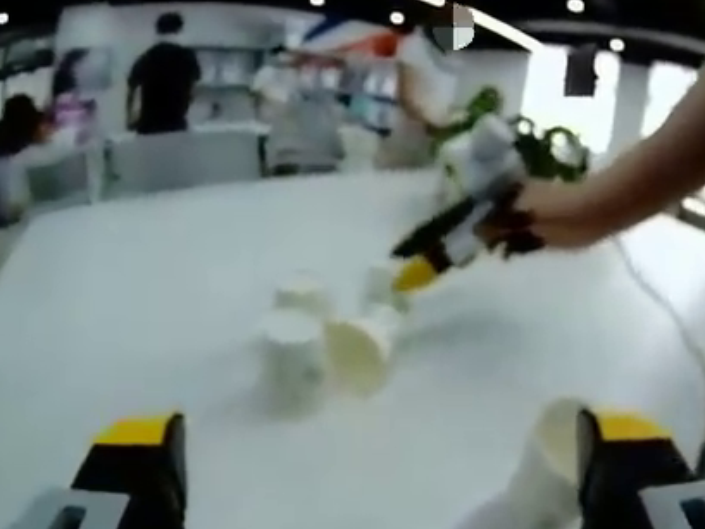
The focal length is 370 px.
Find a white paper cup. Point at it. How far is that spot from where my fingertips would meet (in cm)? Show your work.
Where the fingertips would meet: at (366, 401), depth ≈ 12.4 cm
White paper cup: at (293, 357), depth ≈ 27.6 cm
Ahead = object depth - fingertip depth = 27.6 - 12.4 = 15.2 cm
Right of the fingertips ≈ -6.0 cm
Down from the fingertips ≈ 2.6 cm
Total distance = sqrt(ahead^2 + right^2 + down^2) = sqrt(15.2^2 + (-6.0)^2 + 2.6^2) = 16.5 cm
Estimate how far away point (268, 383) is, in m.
0.291
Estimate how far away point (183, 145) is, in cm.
95.4
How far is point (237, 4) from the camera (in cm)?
387.4
